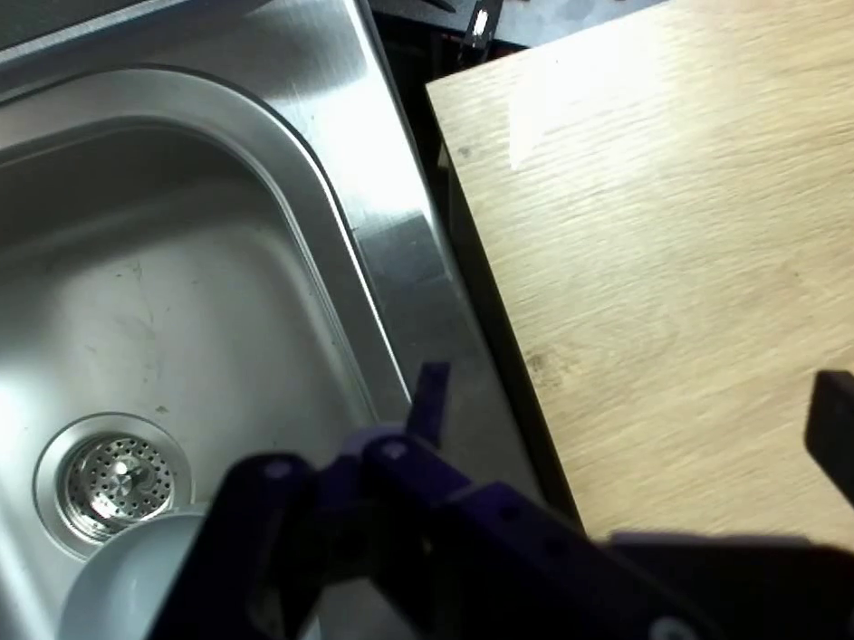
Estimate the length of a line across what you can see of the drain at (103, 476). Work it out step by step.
Actual size ≈ 11.3 cm
Edges: (38, 510), (173, 441)
Size in the image = √((173 - 38)² + (510 - 441)²) = 152 px
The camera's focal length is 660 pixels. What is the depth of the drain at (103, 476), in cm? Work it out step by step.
Distance from the camera = focal length × actual size / size in the image = 660 × 11.3 / 152 = 49.1 cm
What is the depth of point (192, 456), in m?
0.51
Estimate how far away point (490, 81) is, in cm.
35.8
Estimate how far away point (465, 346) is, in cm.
37.7
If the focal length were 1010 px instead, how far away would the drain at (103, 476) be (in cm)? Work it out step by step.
Distance from the camera = focal length × actual size / size in the image = 1010 × 11.3 / 152 = 75.1 cm
